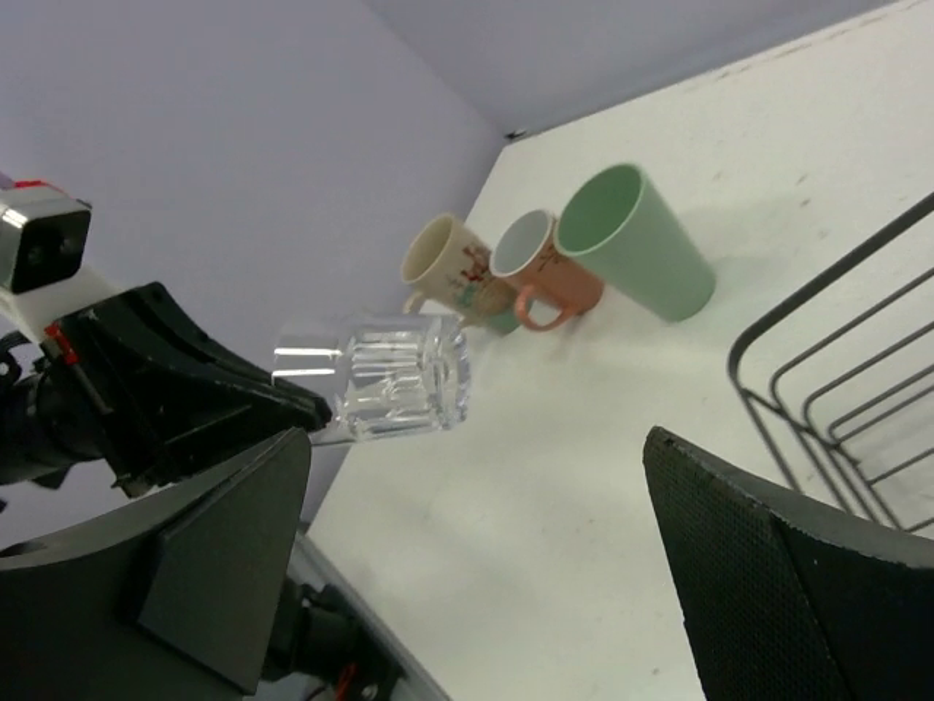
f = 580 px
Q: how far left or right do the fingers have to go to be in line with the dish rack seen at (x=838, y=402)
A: From here, 23.4cm to the right.
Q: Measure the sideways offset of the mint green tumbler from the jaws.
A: Approximately 11.3cm to the right.
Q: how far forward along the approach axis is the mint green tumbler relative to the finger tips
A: 26.0cm or so.
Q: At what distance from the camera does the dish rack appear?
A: Roughly 36.8cm.
